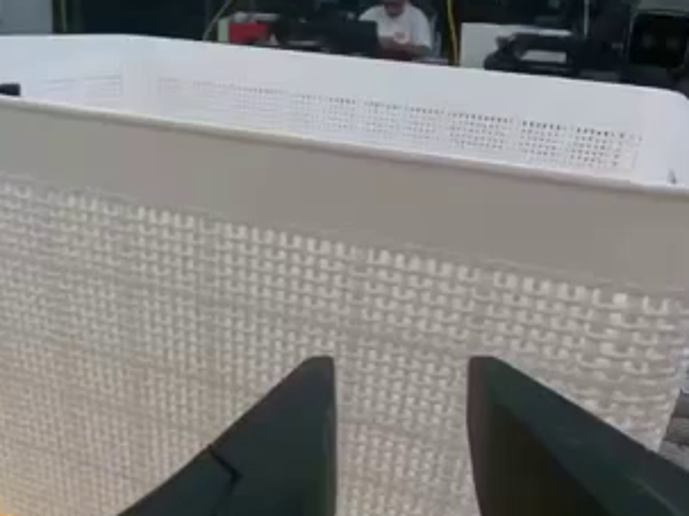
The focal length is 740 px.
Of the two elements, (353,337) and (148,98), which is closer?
(353,337)

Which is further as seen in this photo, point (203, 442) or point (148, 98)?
point (148, 98)

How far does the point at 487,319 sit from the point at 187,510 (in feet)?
0.46

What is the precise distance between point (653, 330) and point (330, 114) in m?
0.33

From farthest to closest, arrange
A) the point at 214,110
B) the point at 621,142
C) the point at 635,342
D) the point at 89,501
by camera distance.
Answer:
the point at 214,110 → the point at 621,142 → the point at 89,501 → the point at 635,342

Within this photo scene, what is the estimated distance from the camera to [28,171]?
0.23 metres

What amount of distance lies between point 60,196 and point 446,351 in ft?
0.42

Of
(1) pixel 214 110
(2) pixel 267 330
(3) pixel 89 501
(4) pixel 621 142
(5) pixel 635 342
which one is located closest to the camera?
(5) pixel 635 342

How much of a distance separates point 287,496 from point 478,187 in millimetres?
126

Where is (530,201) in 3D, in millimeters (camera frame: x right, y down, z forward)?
(45, -14, 176)

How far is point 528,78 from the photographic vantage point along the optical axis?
42.9 cm

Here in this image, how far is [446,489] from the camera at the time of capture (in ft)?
0.71

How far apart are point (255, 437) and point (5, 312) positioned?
0.21m

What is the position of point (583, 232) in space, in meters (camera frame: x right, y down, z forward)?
(0.057, -0.006, 0.176)

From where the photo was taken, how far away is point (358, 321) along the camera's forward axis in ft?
0.68

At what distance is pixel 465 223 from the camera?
185mm

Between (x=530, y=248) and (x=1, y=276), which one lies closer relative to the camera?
(x=530, y=248)

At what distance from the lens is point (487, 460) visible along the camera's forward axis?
94 mm

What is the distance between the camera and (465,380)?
20.1 cm

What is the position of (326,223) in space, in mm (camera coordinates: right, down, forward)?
(-5, -9, 199)

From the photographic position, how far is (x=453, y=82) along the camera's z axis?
0.45 metres

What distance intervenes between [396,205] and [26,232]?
0.418 feet

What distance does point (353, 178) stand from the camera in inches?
7.50
